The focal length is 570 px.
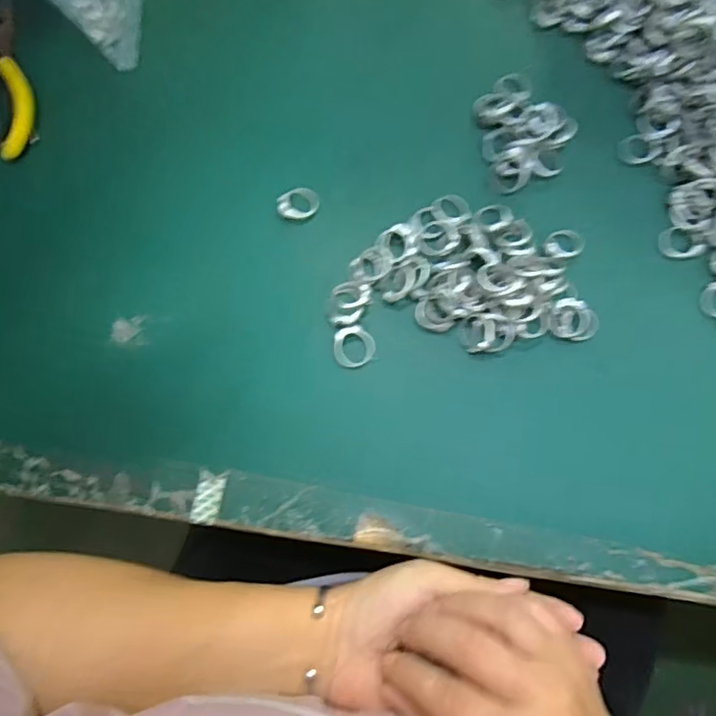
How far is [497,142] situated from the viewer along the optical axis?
14.22 inches

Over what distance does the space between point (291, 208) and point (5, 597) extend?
0.809ft

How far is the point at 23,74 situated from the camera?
37.7 centimetres

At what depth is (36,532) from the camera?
0.802m

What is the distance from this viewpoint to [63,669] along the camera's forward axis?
240 mm

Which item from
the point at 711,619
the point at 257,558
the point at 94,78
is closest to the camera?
the point at 94,78

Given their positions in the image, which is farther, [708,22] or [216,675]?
[708,22]

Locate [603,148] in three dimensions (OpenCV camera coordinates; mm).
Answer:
(154, -129, 364)

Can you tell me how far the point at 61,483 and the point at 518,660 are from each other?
0.816 feet

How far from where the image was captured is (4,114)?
36.6 cm

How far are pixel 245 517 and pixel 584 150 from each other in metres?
0.301

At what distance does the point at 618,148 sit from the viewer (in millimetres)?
363

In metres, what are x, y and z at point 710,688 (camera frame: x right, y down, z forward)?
(0.572, 0.536, 0.869)

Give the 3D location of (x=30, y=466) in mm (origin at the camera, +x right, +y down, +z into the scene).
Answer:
(-177, 60, 313)

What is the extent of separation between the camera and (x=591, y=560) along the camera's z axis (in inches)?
11.48

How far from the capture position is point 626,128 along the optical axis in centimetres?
36.6

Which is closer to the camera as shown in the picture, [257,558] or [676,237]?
[676,237]

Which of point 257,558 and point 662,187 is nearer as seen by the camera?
point 662,187

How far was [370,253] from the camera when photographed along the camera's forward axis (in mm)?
339

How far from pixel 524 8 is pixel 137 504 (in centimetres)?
39.3

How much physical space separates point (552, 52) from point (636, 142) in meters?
0.085

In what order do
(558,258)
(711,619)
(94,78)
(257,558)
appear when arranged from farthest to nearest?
1. (711,619)
2. (257,558)
3. (94,78)
4. (558,258)

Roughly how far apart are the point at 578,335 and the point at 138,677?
0.285m
